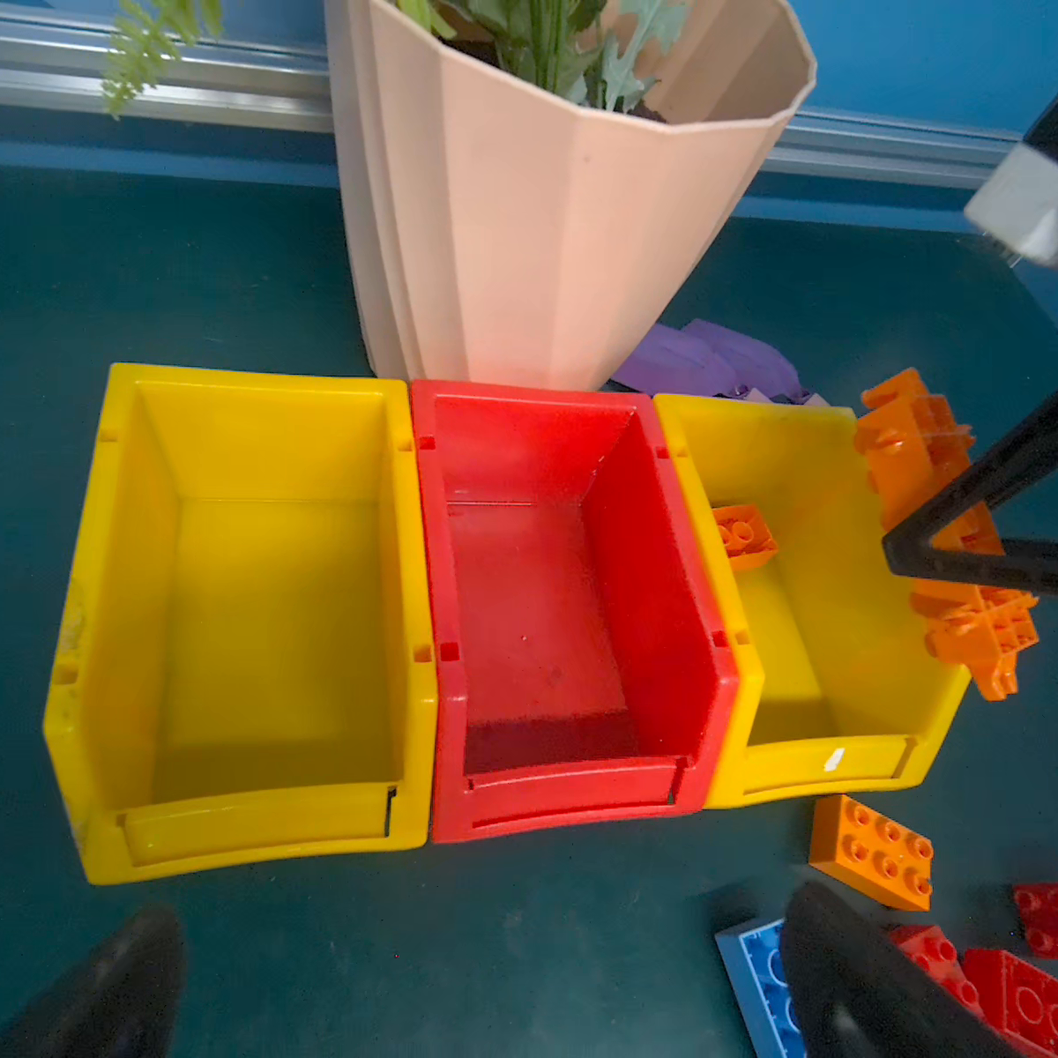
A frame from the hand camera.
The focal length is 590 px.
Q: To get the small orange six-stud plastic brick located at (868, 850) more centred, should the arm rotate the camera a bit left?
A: no
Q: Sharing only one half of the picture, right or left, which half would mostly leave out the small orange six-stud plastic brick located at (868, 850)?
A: left
